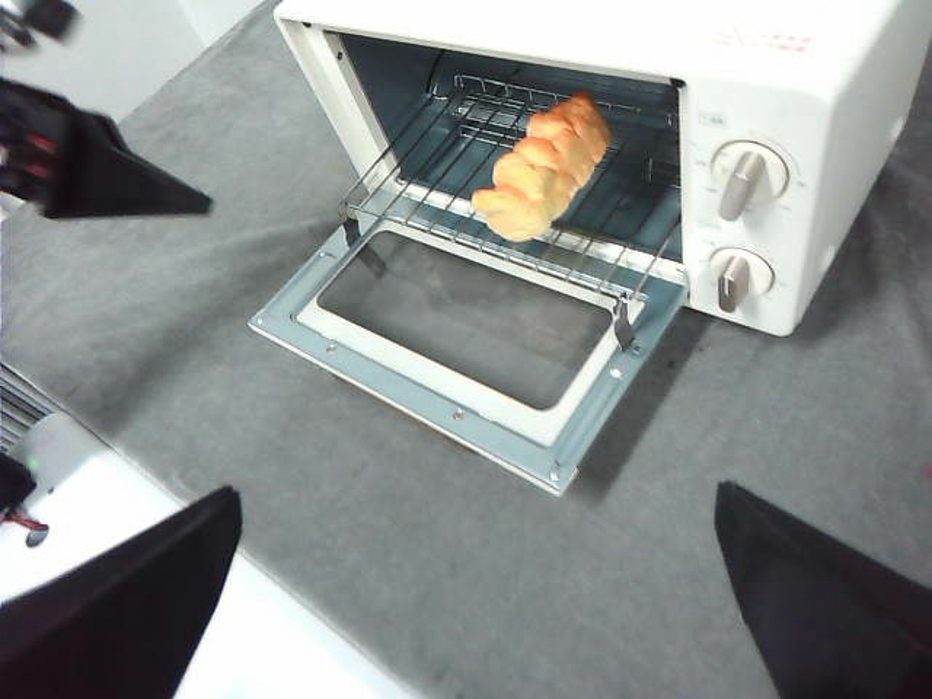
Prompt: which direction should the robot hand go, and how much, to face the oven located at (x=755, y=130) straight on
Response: 125 millimeters to the right, 56 millimeters up

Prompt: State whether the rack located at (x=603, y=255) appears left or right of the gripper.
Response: right

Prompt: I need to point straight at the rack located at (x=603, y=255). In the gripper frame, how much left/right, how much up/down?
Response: 88 millimeters to the right, 34 millimeters down

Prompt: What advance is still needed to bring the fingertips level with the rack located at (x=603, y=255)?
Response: 348 millimeters

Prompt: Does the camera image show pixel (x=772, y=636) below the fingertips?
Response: yes

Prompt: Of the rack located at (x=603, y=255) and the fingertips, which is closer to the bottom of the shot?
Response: the fingertips

